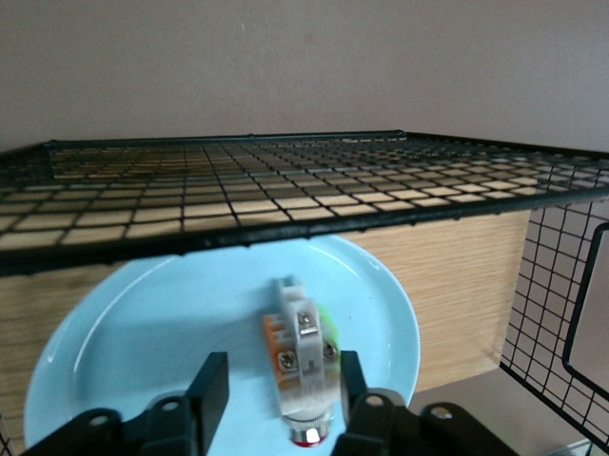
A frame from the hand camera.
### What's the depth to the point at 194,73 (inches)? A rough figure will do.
About 11 in.

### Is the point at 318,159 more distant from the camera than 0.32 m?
No

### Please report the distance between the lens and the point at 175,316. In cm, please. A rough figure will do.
The point at 175,316 sits about 16 cm away.

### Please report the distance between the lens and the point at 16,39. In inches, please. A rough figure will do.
I'd say 10 in.

